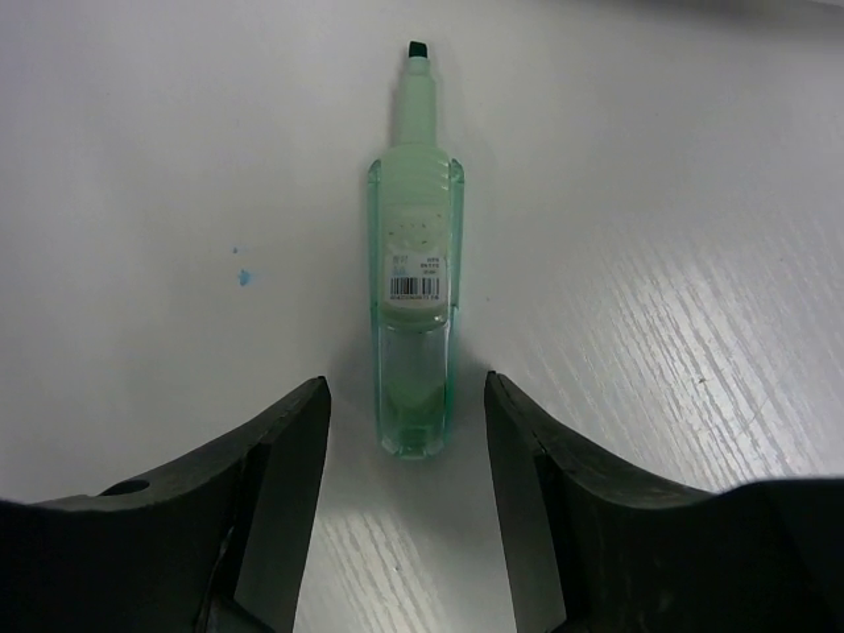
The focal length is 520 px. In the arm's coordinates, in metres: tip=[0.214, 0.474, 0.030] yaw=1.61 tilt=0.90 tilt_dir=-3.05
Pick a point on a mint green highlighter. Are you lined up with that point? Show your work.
Mint green highlighter: pixel (414, 181)
Going straight down, the gripper lands at: (406, 387)
Offset right in the picture ≈ 0.004 m
Offset up in the picture ≈ 0.056 m
Picture right, in the arm's axes = (cos(yaw), sin(yaw)) = (cos(1.61), sin(1.61)) = (-0.039, 0.999)
Picture up, in the arm's axes = (-sin(yaw), cos(yaw)) = (-0.999, -0.039)
Move = offset right × picture right + offset up × picture up = 0.004 × (-0.039, 0.999) + 0.056 × (-0.999, -0.039) = (-0.056, 0.002) m
Goal = tip + move = (0.214, 0.474) + (-0.056, 0.002) = (0.158, 0.476) m
Length of the move = √((-0.056)² + 0.002²) = 0.056 m
Lined up (within 0.02 m)? 0.056 ≥ 0.02, so no
